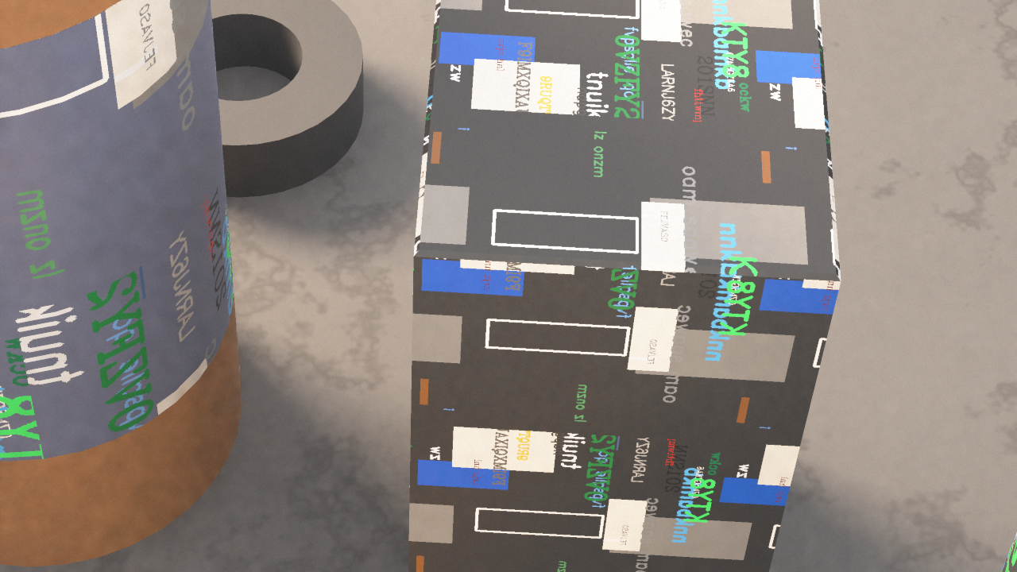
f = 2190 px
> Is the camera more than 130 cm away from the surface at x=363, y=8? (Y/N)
N
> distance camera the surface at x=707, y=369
34.8 cm
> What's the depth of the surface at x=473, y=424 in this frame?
36.1 cm
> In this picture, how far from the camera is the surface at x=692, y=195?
33.9 cm
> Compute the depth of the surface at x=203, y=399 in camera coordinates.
47.4 cm
